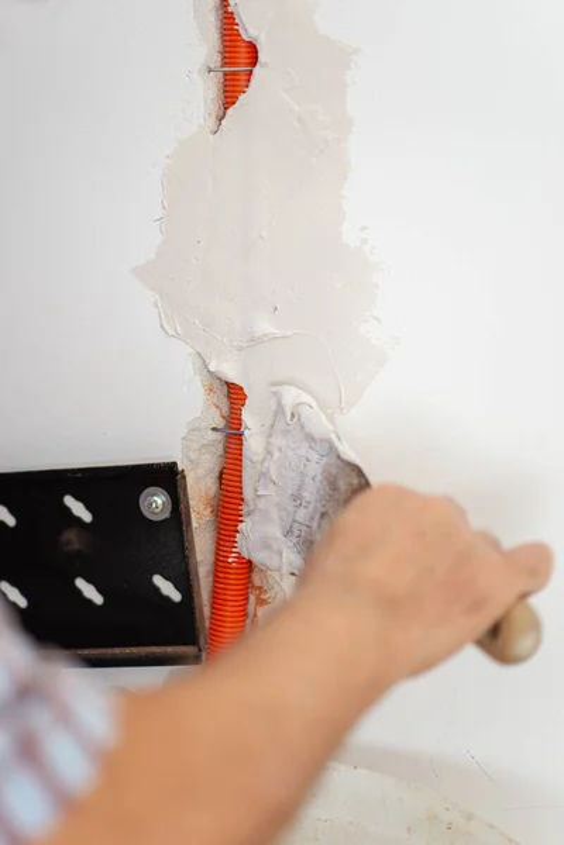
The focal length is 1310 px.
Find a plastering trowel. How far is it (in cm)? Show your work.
Position in the image: (322, 495)
Endpoints: (265, 455), (528, 658)
Span in the image = sqrt((528 - 265)^2 + (658 - 455)^2) = 332 px
True span: about 18.0 cm
Depth = focal length * true span / span in the image = 1310 * 18.0 / 332 = 71.0 cm
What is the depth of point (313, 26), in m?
0.67
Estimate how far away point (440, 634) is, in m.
0.52
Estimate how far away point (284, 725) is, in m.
0.47
